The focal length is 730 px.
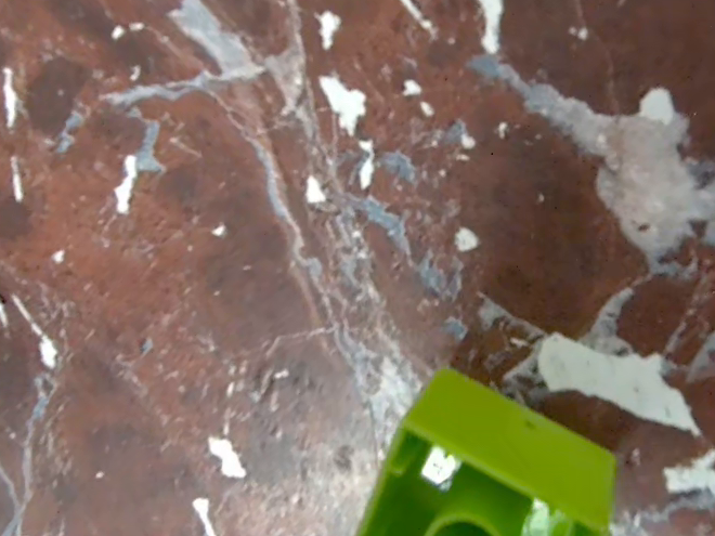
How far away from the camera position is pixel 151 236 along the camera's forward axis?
5.68 inches

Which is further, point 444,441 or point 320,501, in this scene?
point 320,501

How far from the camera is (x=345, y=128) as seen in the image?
0.407ft

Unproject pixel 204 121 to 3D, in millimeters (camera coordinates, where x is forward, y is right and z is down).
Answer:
(134, -25, -24)

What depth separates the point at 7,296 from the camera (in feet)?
0.526

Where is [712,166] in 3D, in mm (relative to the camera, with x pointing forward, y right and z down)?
(102, 53, -14)

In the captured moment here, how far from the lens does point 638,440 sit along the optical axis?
0.117m

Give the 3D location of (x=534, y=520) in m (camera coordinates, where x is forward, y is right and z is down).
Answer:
(0.111, 0.027, 0.035)

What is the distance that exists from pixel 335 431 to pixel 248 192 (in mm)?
43

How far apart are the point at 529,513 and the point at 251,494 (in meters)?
0.060

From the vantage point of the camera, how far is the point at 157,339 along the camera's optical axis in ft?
0.490

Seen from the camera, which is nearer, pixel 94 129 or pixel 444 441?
pixel 444 441

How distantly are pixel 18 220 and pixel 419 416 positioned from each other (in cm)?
9.1

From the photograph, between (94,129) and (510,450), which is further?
(94,129)

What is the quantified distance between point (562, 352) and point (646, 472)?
23 mm

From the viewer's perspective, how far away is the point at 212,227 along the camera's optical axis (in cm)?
13.9

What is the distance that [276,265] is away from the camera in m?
0.136

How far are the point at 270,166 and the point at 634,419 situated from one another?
0.073m

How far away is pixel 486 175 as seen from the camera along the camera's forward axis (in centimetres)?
11.6

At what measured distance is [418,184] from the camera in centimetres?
12.1

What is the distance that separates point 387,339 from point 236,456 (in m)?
0.039
